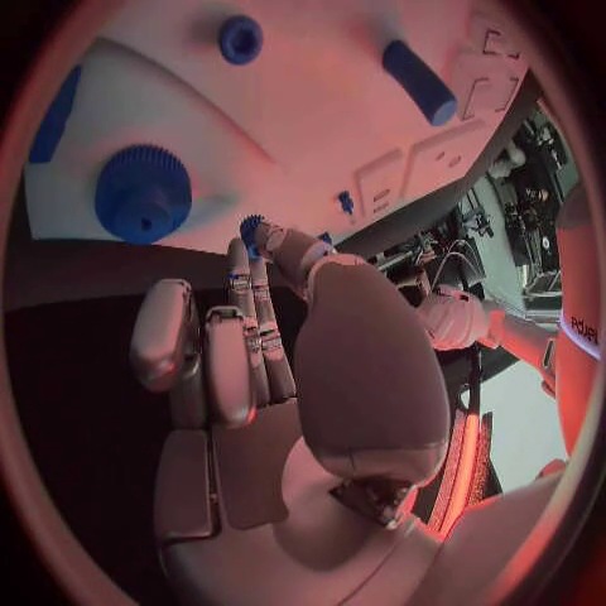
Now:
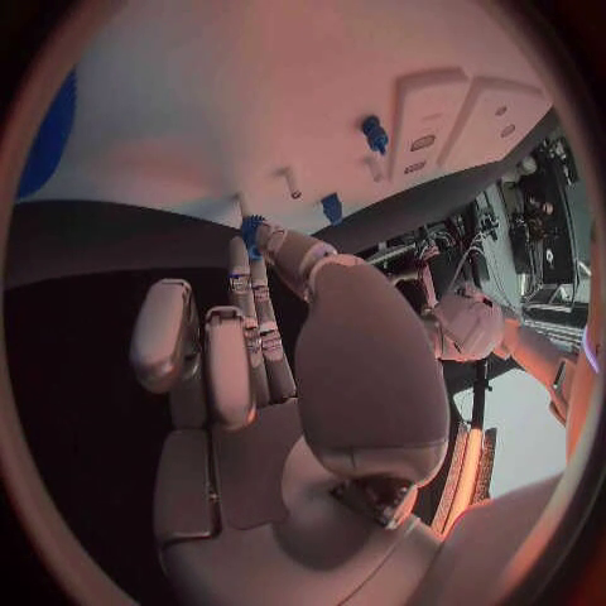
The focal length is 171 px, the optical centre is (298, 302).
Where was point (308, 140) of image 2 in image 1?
[305, 212]
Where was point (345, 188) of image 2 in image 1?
[332, 229]
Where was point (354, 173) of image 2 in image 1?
[337, 220]
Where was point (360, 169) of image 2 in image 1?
[341, 217]
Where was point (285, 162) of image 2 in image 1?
[292, 224]
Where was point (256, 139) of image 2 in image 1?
[277, 217]
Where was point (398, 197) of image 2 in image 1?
[376, 225]
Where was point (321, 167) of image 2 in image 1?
[314, 222]
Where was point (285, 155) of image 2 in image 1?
[292, 221]
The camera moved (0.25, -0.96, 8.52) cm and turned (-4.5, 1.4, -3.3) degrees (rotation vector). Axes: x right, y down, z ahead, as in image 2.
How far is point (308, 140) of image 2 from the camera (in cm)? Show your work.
Match in image 1: (305, 212)
Lens distortion: too large to triangulate
Depth by eye ≈ 9.6 cm
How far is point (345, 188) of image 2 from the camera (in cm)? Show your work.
Match in image 1: (332, 229)
Lens distortion: too large to triangulate
Depth by eye ≈ 16.9 cm
